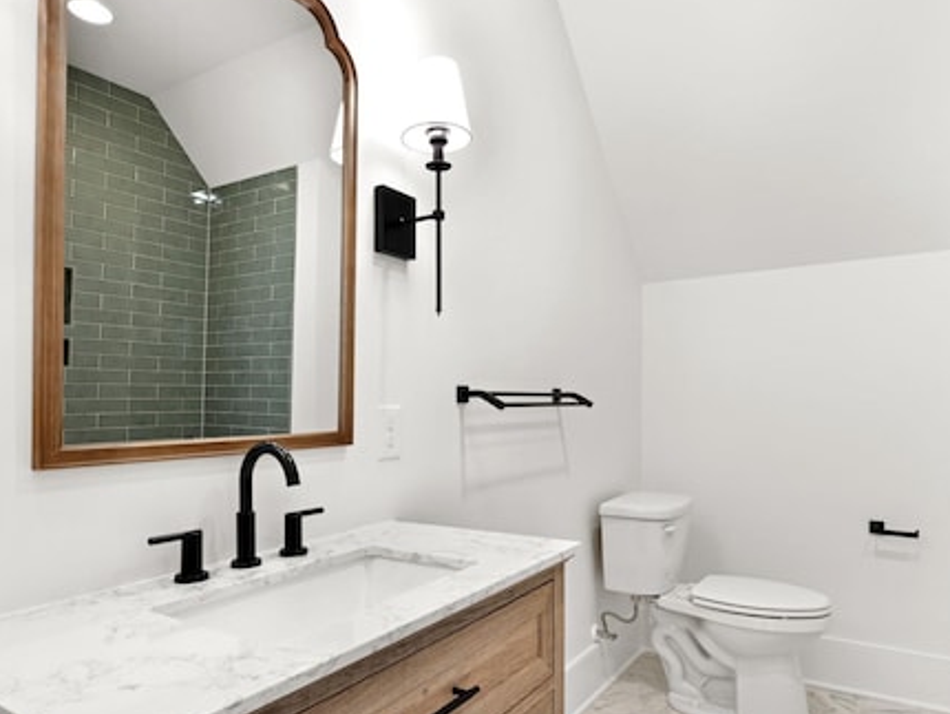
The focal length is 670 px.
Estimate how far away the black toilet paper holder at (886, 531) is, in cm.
262.7
